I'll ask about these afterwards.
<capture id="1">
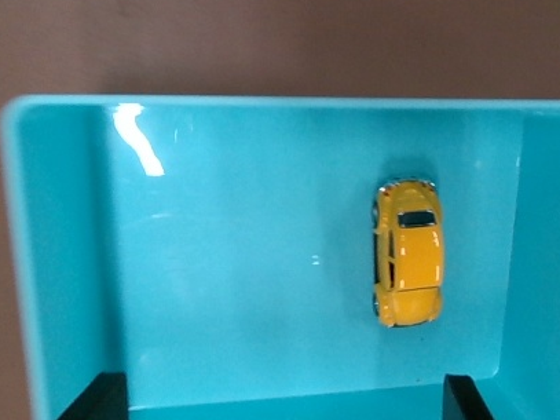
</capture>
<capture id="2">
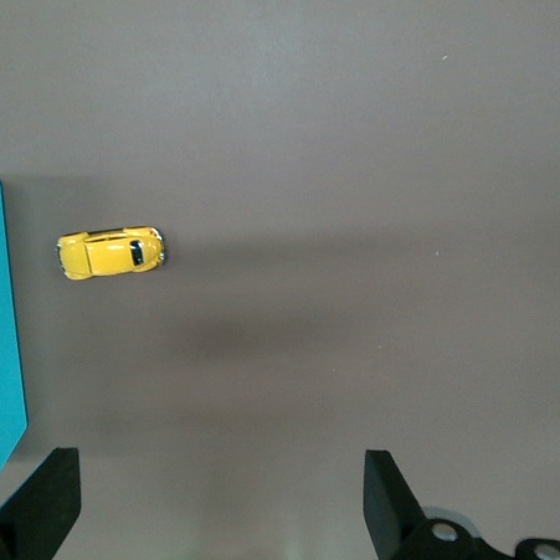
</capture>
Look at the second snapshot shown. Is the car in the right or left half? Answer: Left
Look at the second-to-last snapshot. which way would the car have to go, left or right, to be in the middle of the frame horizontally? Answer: Left
